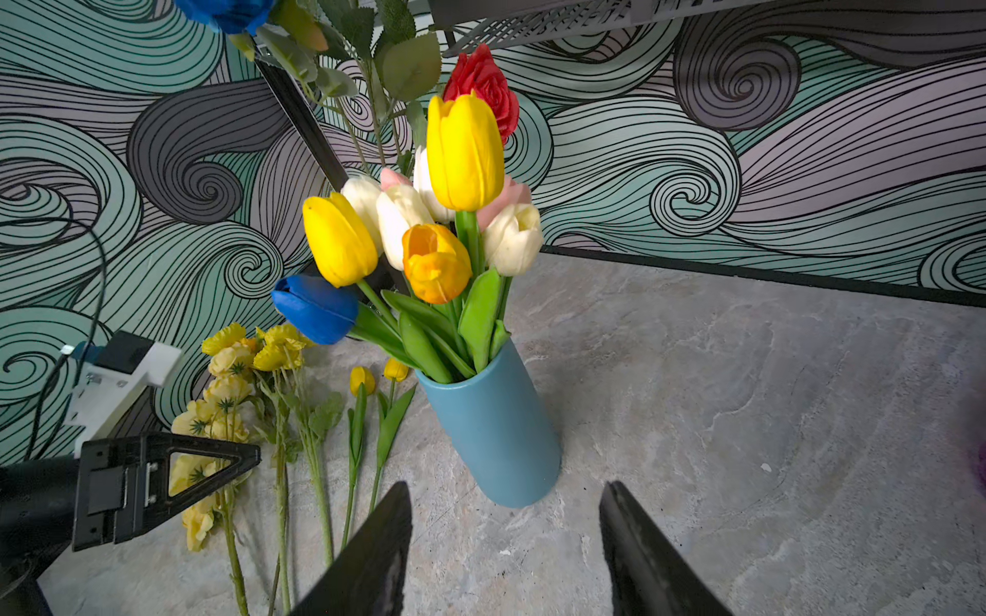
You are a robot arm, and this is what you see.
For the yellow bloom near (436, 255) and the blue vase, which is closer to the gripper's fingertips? The yellow bloom
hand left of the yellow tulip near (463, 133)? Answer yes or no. No
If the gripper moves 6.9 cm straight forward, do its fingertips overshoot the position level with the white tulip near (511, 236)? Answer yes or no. No
